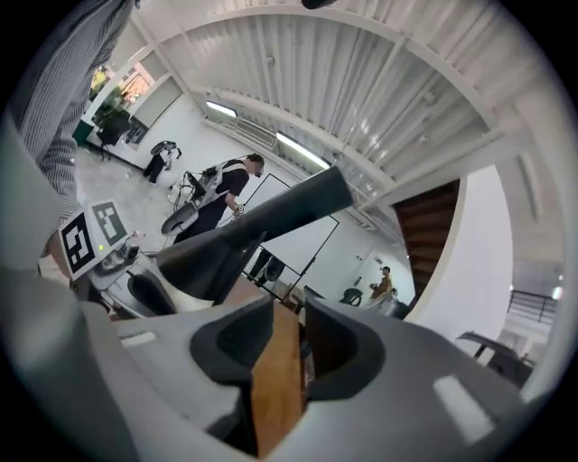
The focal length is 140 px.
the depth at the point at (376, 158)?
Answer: about 167.4 centimeters
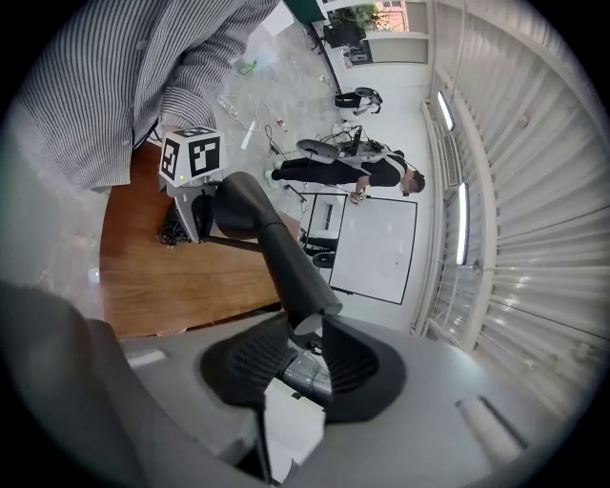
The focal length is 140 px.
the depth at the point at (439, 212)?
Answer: about 210.2 centimeters
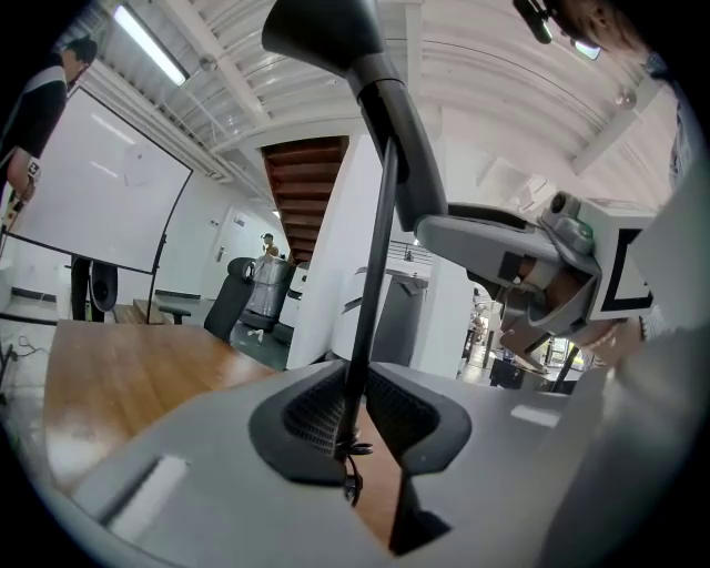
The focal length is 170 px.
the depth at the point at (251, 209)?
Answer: about 308.8 centimeters
